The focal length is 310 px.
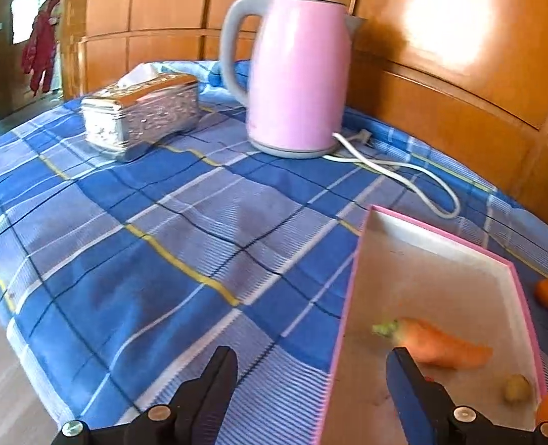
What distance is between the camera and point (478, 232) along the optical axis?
1.185ft

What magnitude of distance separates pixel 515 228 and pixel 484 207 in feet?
0.21

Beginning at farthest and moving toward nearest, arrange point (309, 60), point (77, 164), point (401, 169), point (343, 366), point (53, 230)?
point (401, 169)
point (77, 164)
point (309, 60)
point (53, 230)
point (343, 366)

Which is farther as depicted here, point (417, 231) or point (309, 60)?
point (309, 60)

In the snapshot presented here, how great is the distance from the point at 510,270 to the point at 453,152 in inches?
11.32

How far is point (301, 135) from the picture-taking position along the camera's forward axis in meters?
0.43

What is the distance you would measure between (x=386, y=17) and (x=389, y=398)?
22.69 inches

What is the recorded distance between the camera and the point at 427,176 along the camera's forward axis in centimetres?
46.7

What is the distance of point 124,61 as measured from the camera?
895 mm

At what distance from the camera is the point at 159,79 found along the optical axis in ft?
1.44

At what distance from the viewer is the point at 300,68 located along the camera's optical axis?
37.7cm

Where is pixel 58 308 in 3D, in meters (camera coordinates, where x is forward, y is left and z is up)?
(0.210, 0.186, -0.063)

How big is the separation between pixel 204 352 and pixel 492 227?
427 mm

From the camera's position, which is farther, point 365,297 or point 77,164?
point 77,164

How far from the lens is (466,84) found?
42.0 centimetres

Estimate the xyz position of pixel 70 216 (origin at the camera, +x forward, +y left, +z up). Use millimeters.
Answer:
(307, 238, 16)

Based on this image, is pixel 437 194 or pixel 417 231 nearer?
pixel 417 231

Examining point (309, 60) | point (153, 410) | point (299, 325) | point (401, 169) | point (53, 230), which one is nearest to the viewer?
point (153, 410)

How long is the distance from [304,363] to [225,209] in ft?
0.62

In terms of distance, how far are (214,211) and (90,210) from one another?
0.15 meters

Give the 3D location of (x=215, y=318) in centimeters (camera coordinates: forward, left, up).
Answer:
(22.1, 4.5, -7.0)

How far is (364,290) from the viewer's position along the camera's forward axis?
0.837 ft

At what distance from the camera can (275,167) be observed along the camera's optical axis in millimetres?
422
